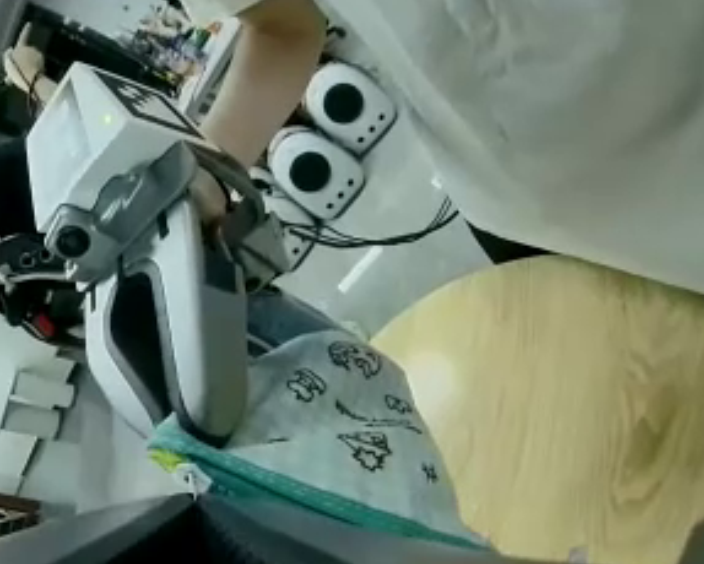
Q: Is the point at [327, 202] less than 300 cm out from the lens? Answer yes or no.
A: Yes
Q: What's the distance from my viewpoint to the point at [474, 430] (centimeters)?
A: 42 cm.
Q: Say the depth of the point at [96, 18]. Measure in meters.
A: The point at [96, 18] sits about 3.39 m away.
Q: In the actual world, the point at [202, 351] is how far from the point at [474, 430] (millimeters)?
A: It's about 375 mm.
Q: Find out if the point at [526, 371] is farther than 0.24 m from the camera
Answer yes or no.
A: Yes
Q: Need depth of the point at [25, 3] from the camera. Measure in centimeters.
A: The depth is 280 cm.
